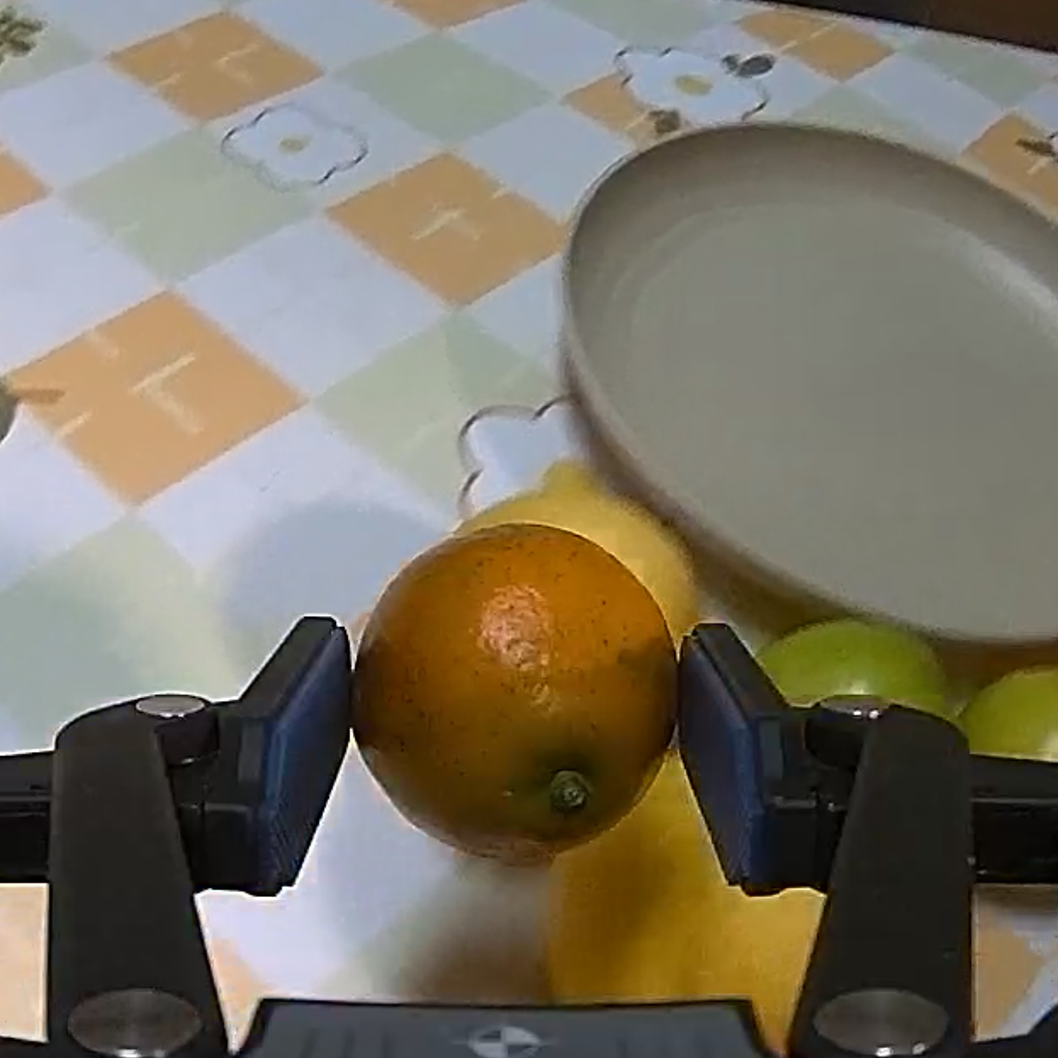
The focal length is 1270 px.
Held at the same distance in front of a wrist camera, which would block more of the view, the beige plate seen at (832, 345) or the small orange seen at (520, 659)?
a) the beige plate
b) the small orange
a
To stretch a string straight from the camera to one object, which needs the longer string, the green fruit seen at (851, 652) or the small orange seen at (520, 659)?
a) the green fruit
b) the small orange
a
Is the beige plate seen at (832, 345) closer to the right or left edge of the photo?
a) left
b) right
b
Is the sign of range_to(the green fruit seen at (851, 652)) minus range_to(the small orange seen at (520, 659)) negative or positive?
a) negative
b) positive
b
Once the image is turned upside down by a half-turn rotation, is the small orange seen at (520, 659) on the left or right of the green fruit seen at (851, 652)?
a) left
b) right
b
